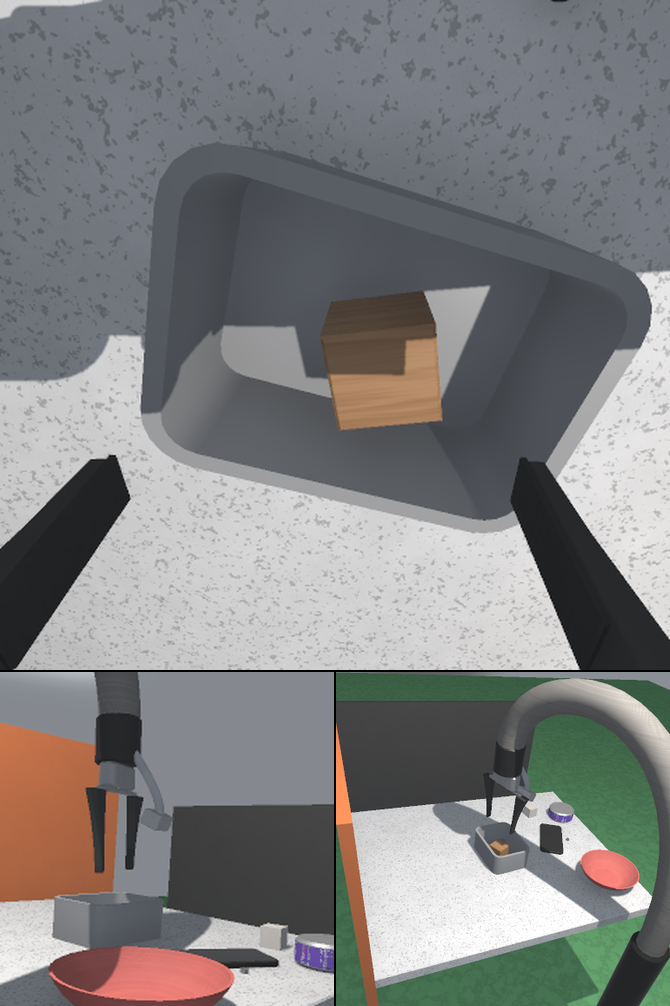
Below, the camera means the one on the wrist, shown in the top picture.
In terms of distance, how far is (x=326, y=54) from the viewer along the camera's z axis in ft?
0.465

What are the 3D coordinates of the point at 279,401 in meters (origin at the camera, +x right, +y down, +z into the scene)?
(-0.025, 0.031, 0.184)

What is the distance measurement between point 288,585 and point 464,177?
0.266 m

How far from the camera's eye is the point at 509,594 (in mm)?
248

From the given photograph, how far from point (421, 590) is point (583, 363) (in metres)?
0.205

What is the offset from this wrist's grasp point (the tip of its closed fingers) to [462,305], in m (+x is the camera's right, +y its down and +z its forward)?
(0.061, -0.046, 0.080)

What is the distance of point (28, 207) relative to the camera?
17.6cm

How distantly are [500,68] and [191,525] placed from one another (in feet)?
0.922

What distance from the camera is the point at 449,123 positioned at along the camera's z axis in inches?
5.74

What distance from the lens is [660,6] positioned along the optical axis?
0.408ft

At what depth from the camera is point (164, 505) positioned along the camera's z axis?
9.50 inches

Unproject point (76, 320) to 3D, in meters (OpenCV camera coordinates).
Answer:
(-0.121, -0.007, 0.196)

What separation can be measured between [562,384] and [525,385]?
25 mm

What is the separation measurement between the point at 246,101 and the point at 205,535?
0.781ft

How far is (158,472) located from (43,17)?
20.8 centimetres

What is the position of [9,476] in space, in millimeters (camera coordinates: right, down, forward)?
(-186, 82, 242)

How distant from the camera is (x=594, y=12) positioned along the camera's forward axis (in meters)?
0.127

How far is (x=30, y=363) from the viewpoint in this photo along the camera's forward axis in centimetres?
20.9

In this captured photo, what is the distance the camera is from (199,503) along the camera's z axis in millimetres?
238
